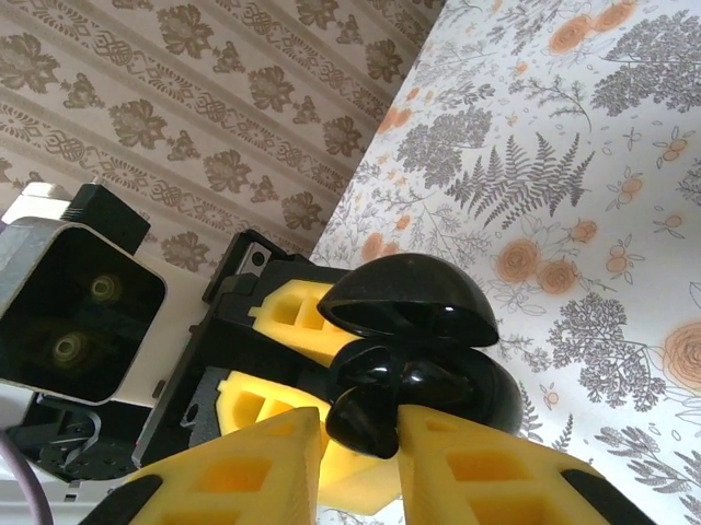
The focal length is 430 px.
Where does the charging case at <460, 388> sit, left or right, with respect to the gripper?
Right.
